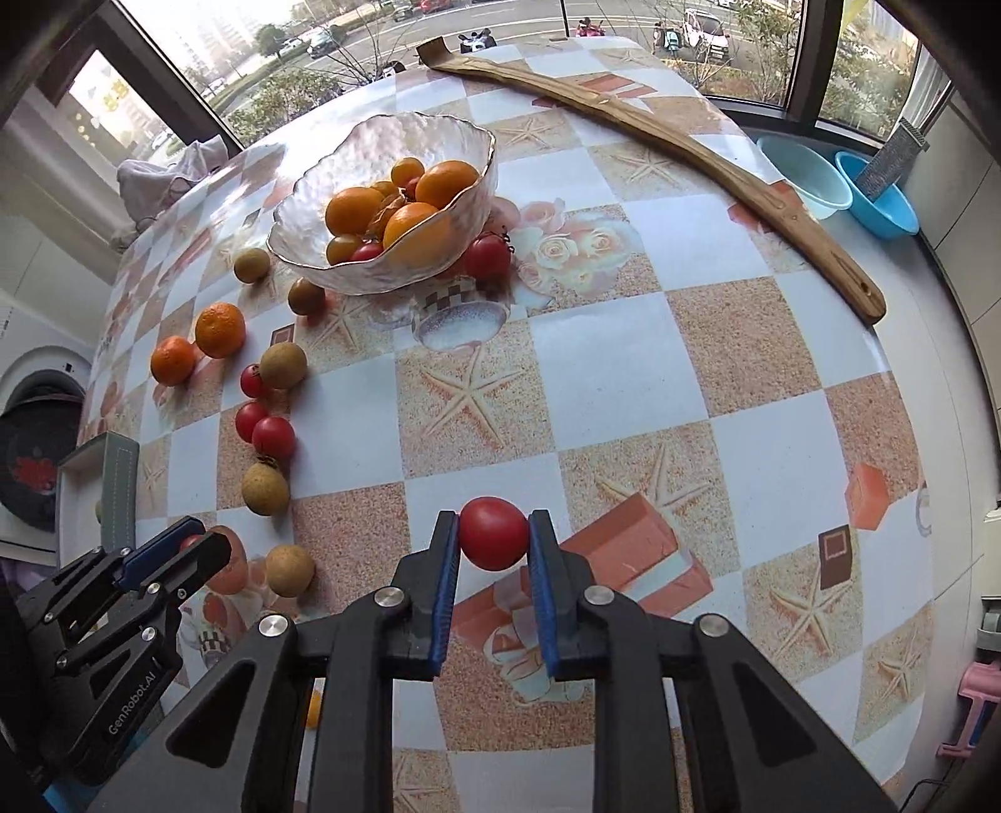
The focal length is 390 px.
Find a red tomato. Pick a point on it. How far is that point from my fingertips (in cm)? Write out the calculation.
Where the fingertips would meet: at (494, 533), depth: about 12.9 cm
Red tomato: at (492, 533), depth: about 10.7 cm
Forward = object depth - fingertip depth = 10.7 - 12.9 = -2.2 cm
Right of the fingertips: about -0.1 cm
Down from the fingertips: about -0.6 cm
Distance = sqrt(forward^2 + right^2 + down^2) = sqrt((-2.2)^2 + (-0.1)^2 + (-0.6)^2) = 2.3 cm
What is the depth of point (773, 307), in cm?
14.3
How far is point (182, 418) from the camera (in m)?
0.214
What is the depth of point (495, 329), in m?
0.173
